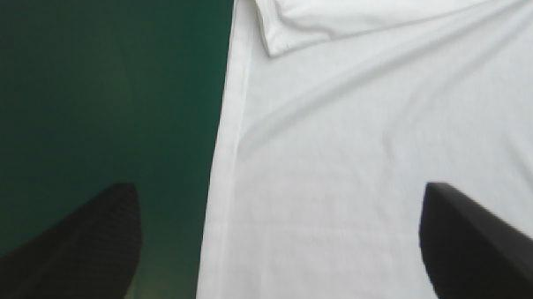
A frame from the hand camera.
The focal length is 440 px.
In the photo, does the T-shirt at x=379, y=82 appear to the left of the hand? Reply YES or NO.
NO.
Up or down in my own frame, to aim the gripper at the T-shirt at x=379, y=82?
The gripper should go down.
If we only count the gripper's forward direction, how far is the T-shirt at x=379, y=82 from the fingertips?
Close to 29.6 cm.
